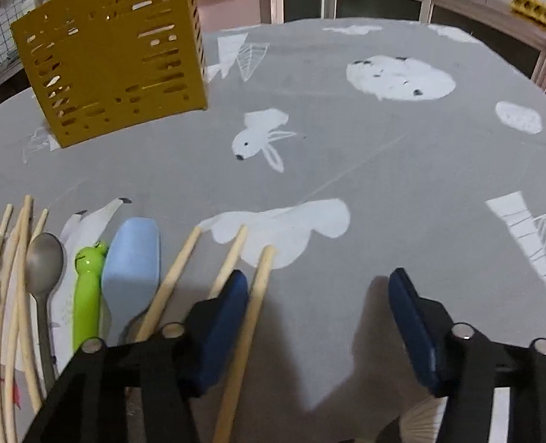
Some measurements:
d_depth(pixel (x=365, y=9), pixel (x=451, y=73)) = 78.4 cm.
d_depth(pixel (x=249, y=166), pixel (x=508, y=261)) = 5.8 cm.
d_depth(pixel (x=429, y=87), pixel (x=475, y=426)) = 19.0 cm.
real distance pixel (x=457, y=12) to pixel (x=365, y=9) = 45.2 cm.
pixel (x=457, y=12) z-depth = 71.8 cm.
